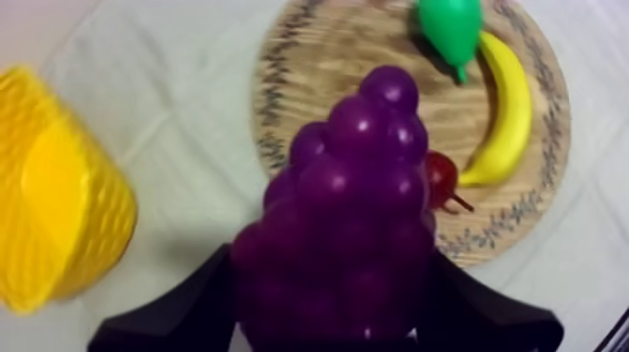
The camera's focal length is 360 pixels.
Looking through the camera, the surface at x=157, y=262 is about 34.6 centimeters away.
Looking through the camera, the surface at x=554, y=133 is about 30.9 centimeters away.
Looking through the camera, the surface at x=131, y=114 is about 36.4 centimeters away.
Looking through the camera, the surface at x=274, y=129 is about 33.6 centimeters away.
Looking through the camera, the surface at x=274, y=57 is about 34.2 centimeters away.
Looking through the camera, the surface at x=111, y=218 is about 29.0 centimeters away.
